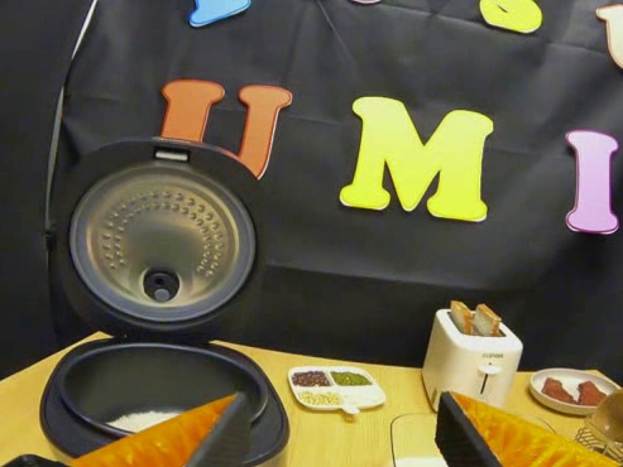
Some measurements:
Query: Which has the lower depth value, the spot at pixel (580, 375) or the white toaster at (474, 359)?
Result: the white toaster at (474, 359)
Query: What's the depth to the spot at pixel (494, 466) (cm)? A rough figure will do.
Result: 8 cm
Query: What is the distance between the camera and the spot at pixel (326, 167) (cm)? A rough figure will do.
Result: 84 cm
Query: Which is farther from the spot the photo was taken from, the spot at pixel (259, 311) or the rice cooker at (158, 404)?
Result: the spot at pixel (259, 311)
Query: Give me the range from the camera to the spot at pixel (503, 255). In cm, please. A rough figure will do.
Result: 81 cm
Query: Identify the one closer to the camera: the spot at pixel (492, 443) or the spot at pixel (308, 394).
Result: the spot at pixel (492, 443)
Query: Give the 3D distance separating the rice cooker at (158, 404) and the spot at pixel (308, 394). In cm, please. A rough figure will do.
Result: 28 cm
